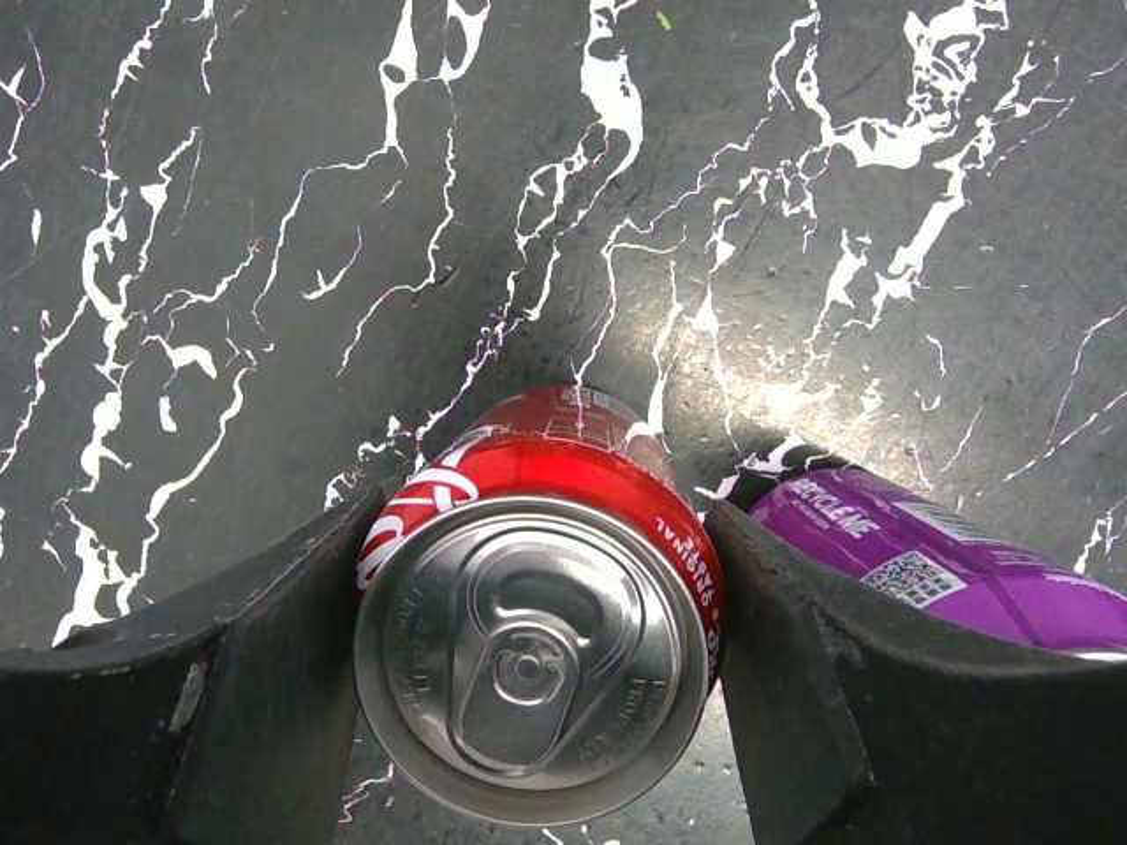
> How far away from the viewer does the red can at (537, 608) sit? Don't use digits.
ten centimetres
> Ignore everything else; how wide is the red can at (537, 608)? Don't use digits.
six centimetres
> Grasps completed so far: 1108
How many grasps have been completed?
1108 grasps have been completed so far.
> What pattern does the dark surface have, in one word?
marbled
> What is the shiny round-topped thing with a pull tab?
a red soda can
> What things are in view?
A red can, a purple can and two dark gripper jaws are in view on a dark surface with white veins.
